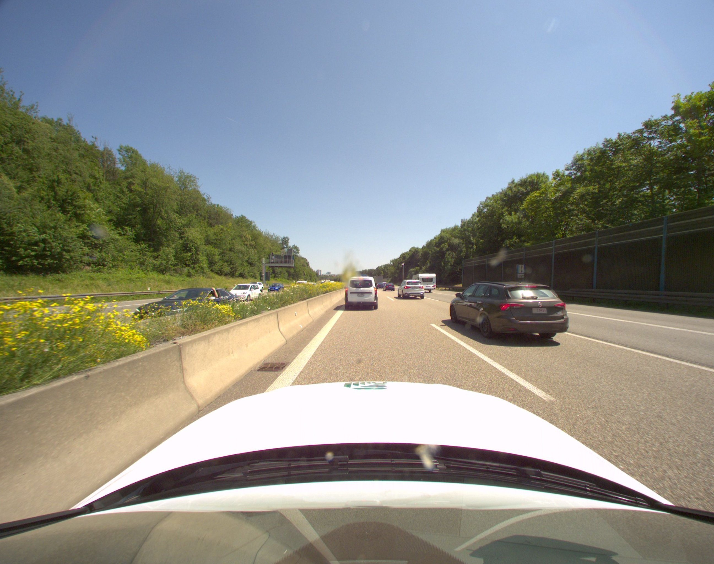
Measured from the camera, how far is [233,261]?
63773 millimetres

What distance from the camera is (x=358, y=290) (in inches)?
541

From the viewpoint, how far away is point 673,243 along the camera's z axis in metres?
13.5

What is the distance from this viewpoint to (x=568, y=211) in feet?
81.1

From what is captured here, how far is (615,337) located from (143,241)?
55188mm

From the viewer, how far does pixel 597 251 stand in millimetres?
17929

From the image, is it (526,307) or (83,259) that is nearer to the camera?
(526,307)

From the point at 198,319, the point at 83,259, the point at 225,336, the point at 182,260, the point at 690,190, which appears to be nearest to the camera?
the point at 225,336

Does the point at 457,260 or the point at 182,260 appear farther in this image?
the point at 457,260

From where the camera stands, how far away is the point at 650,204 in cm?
1704

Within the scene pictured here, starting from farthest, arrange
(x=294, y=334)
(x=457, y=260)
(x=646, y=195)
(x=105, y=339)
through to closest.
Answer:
(x=457, y=260)
(x=646, y=195)
(x=294, y=334)
(x=105, y=339)

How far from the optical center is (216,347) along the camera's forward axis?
3836mm

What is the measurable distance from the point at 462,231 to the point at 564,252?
45609 millimetres

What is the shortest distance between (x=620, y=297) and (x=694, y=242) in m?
3.72

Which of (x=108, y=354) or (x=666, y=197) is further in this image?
(x=666, y=197)

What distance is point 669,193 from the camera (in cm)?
1844

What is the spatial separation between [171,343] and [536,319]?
6.63 m

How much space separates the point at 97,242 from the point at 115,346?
40.7 metres

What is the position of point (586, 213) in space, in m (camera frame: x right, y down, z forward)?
(18.70, -5.55, 22.30)

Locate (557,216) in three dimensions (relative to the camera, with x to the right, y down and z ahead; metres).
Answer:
(19.27, -6.27, 26.40)

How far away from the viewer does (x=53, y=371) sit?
2063 mm

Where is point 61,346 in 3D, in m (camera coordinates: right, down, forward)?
(-2.34, 0.51, 2.08)

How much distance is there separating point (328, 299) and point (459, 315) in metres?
8.53
